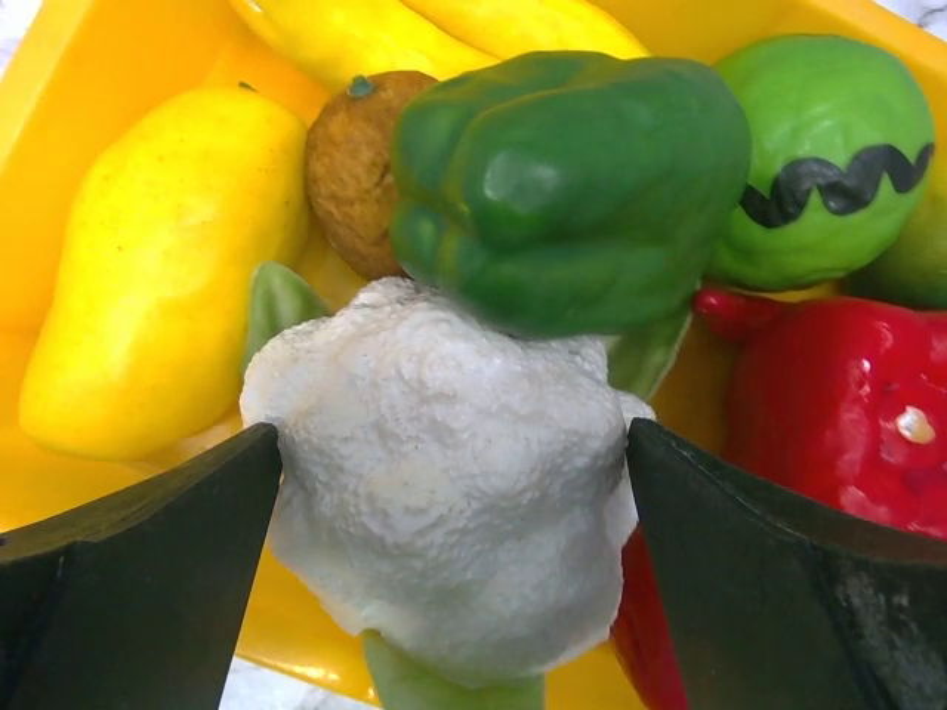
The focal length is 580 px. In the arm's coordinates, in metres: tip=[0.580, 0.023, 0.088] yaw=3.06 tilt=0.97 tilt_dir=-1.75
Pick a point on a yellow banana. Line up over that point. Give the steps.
Yellow banana: at (505, 28)
Going straight down, the gripper lands at: (453, 434)
Gap right in the image ≈ 0.020 m
Gap up in the image ≈ 0.129 m
Image right, in the arm's axes = (cos(yaw), sin(yaw)) = (cos(3.06), sin(3.06)) = (-0.997, 0.082)
Image up, in the arm's axes = (-sin(yaw), cos(yaw)) = (-0.082, -0.997)
Move = gap right * image right + gap up * image up = 0.020 * (-0.997, 0.082) + 0.129 * (-0.082, -0.997) = (-0.031, -0.127) m
Target = tip + move = (0.580, 0.023) + (-0.031, -0.127) = (0.549, -0.104) m
Distance to move = sqrt((-0.031)^2 + (-0.127)^2) = 0.131 m
Lined up before moving (within 0.02 m)? 0.131 >= 0.02, so no
